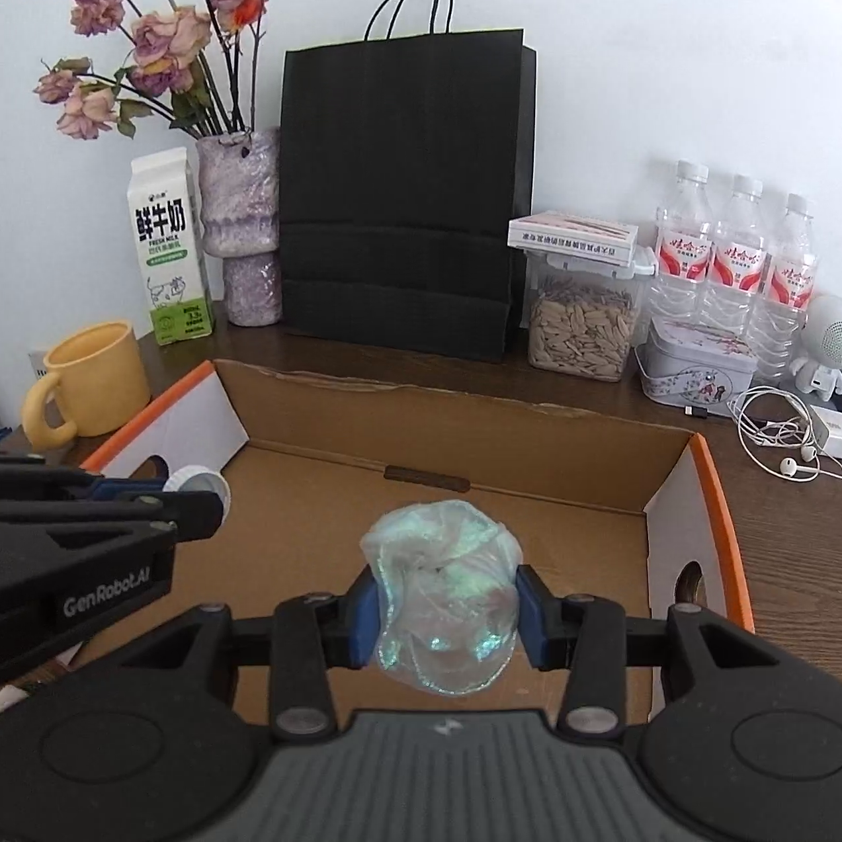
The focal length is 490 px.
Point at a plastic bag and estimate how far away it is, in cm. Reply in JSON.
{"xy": [442, 562], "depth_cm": 13.0}
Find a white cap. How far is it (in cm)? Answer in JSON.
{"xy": [685, 168], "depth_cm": 39.0}
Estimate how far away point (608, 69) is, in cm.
37.0
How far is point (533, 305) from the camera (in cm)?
44.5
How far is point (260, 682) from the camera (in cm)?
20.3
